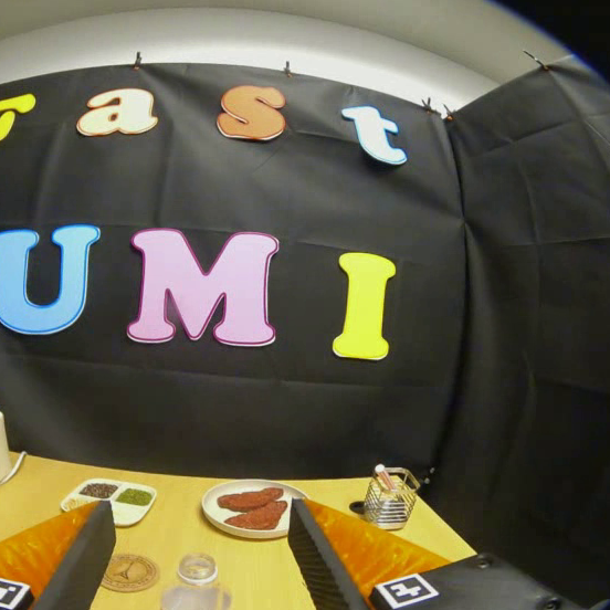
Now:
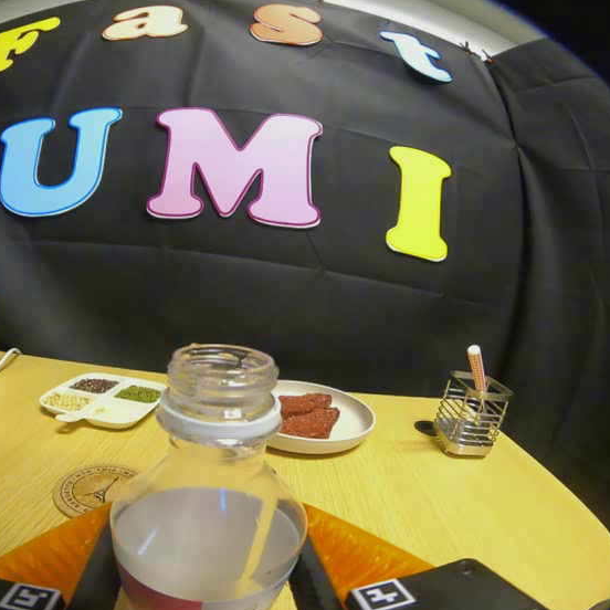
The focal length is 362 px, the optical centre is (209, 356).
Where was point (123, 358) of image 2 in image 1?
[113, 457]
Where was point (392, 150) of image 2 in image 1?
[342, 258]
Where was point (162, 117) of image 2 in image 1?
[136, 239]
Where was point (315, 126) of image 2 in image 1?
[273, 243]
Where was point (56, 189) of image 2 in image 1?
[46, 309]
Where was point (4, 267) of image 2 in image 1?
[6, 379]
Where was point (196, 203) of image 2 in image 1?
[169, 328]
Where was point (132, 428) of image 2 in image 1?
[133, 525]
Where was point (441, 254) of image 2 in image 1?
[383, 353]
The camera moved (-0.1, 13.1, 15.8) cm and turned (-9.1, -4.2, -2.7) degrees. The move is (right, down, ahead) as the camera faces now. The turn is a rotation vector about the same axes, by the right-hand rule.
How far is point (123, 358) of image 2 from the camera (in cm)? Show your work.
Same point in image 1: (113, 457)
Lens distortion: too large to triangulate
Depth by eye ≈ 74.2 cm
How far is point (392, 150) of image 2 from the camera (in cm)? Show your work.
Same point in image 1: (342, 258)
Lens distortion: too large to triangulate
Depth by eye ≈ 58.3 cm
